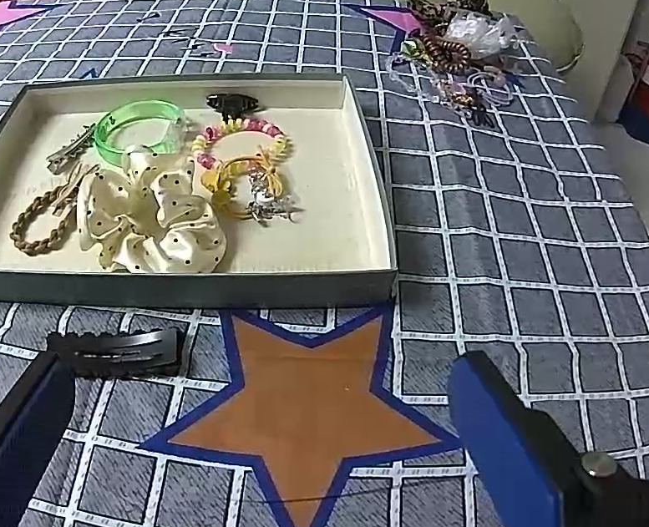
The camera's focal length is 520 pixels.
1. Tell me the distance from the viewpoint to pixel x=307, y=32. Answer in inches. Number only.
21.1
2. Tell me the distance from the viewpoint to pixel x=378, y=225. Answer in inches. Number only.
13.1
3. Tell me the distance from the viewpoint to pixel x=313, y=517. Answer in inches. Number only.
9.1
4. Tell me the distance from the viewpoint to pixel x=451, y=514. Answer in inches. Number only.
9.3
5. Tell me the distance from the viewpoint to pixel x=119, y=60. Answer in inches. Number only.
18.6
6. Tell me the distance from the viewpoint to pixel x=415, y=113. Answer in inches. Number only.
17.5
